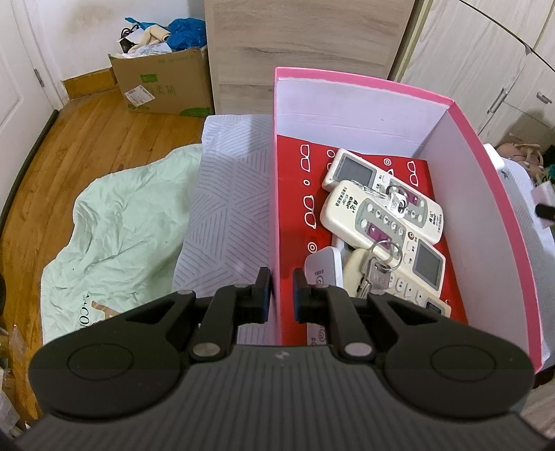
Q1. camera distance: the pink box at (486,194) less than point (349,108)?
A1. yep

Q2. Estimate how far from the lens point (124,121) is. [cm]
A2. about 80.8cm

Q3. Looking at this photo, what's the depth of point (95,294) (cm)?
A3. about 48.8cm

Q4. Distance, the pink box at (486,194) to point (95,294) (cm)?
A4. about 74.3cm

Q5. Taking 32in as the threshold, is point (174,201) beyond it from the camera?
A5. nope

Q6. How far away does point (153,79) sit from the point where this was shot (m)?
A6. about 0.660m

